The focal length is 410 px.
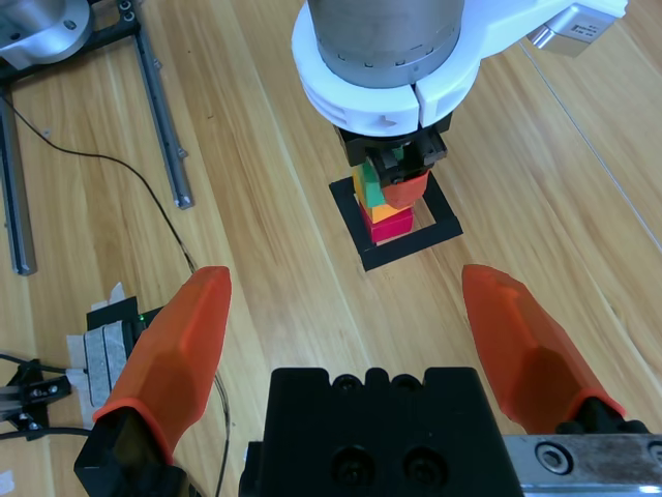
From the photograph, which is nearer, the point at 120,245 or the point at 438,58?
the point at 438,58

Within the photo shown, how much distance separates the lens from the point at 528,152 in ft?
1.339

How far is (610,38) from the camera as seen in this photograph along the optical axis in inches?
17.03

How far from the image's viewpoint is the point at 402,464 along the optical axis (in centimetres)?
6.4

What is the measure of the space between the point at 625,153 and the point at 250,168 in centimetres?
38.1

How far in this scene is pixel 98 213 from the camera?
45.0 centimetres

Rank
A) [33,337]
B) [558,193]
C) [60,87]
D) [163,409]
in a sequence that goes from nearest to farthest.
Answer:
[163,409] → [558,193] → [33,337] → [60,87]

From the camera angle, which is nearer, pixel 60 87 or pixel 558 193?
pixel 558 193

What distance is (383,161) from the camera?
24.0 cm

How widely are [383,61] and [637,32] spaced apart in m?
0.439

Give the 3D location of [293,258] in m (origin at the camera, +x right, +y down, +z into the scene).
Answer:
(-0.038, 0.001, 0.407)

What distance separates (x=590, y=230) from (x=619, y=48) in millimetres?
213

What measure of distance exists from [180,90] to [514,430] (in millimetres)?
503

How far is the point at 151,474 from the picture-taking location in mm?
80

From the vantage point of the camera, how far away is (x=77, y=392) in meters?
0.395

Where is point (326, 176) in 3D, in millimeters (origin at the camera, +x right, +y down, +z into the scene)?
(-5, -85, 429)

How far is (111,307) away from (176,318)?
14.33 inches

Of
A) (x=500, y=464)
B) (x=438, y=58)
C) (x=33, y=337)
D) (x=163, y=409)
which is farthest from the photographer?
(x=33, y=337)

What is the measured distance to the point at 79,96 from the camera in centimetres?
50.1

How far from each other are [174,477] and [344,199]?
35.7 cm

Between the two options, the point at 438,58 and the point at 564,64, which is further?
the point at 564,64

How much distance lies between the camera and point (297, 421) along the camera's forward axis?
7.2cm

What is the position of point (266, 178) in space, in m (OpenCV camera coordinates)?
(-0.069, -0.084, 0.437)
